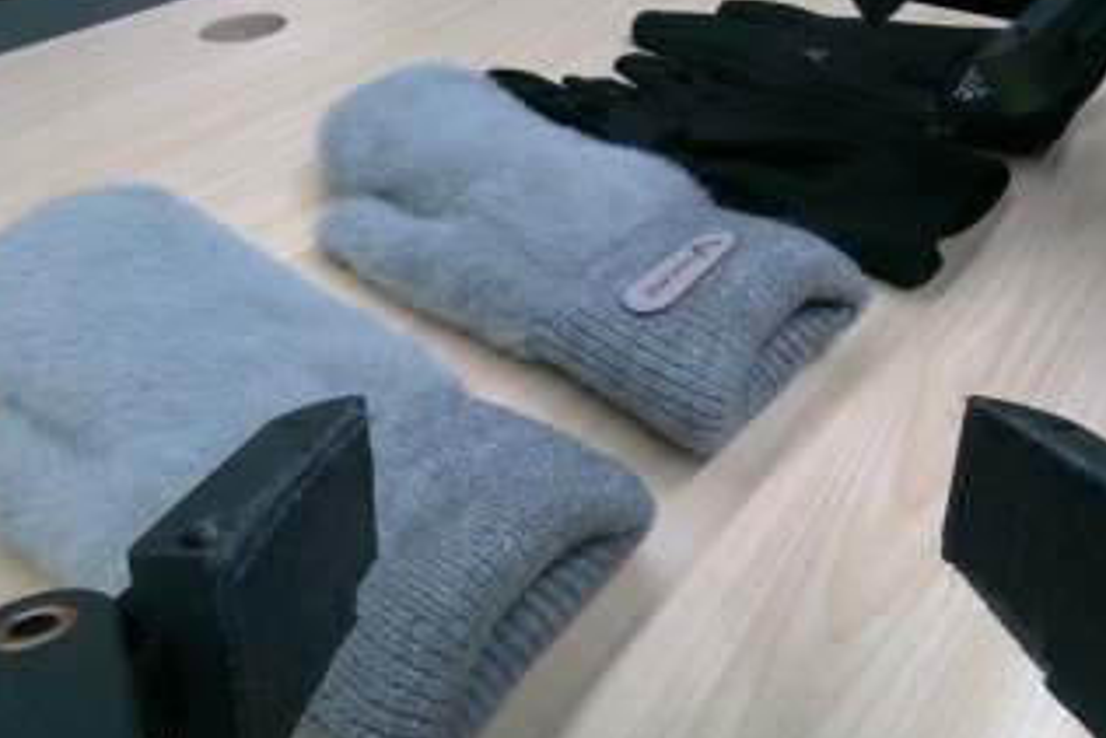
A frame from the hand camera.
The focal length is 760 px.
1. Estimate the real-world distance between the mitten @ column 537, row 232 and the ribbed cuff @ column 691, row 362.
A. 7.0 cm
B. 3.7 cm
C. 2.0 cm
A. 7.0 cm
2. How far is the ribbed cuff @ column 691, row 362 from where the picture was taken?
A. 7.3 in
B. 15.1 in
A. 7.3 in
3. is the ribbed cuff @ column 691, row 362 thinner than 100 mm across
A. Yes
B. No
A. Yes
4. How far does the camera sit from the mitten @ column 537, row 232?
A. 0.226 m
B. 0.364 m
A. 0.226 m
